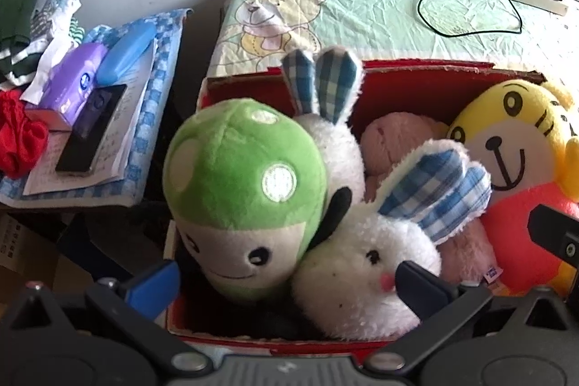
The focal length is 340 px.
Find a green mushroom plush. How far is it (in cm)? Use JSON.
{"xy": [243, 179], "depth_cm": 12.9}
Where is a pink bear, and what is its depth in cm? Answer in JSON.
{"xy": [397, 138], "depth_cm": 23.8}
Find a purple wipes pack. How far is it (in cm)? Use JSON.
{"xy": [76, 80], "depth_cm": 43.3}
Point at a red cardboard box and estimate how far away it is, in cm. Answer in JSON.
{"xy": [415, 69], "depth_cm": 23.6}
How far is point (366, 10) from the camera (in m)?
0.491
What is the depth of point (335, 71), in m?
0.193
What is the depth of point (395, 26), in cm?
46.5
